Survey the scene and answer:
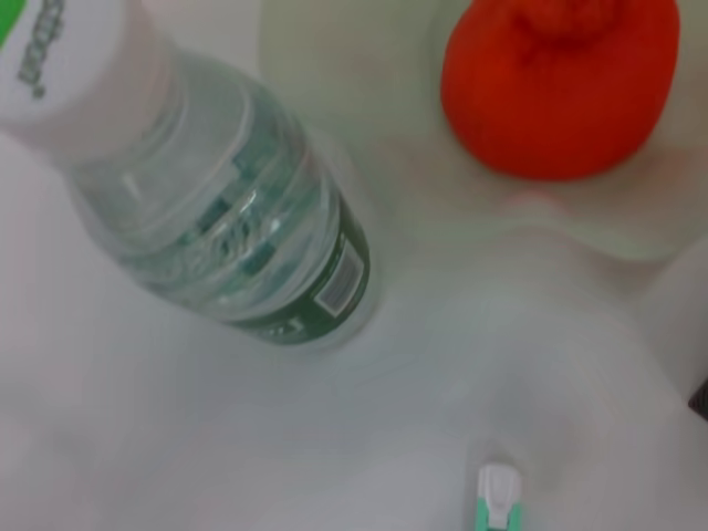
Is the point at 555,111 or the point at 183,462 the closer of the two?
the point at 555,111

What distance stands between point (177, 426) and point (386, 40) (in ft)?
0.596

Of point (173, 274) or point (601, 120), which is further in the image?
point (601, 120)

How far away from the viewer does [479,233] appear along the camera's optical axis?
26.5 cm

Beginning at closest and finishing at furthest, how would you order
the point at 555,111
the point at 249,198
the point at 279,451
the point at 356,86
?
the point at 249,198, the point at 555,111, the point at 279,451, the point at 356,86

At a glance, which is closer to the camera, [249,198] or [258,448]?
[249,198]

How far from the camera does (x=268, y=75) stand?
30.0 cm

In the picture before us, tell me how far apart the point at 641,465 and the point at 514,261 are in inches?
3.31

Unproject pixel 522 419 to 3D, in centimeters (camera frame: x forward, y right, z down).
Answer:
(24.5, 5.9, 5.6)

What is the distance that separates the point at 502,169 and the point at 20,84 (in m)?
0.186

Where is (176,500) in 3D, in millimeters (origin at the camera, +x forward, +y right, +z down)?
(260, -71, 90)

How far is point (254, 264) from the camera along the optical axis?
0.543 ft

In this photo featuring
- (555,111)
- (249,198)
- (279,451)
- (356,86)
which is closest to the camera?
(249,198)

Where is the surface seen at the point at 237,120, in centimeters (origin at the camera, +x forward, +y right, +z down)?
(14.5, -2.7, -3.2)

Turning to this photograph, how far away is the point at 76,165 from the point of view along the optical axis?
0.122 m

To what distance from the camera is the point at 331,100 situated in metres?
0.291

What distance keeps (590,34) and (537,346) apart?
11.0 cm

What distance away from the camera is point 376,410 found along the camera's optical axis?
0.255 m

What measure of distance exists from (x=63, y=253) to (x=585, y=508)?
0.234 m

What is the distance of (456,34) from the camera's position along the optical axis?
0.242m

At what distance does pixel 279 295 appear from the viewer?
182 millimetres

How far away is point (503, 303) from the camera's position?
25.7cm

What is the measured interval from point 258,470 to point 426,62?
0.583 ft
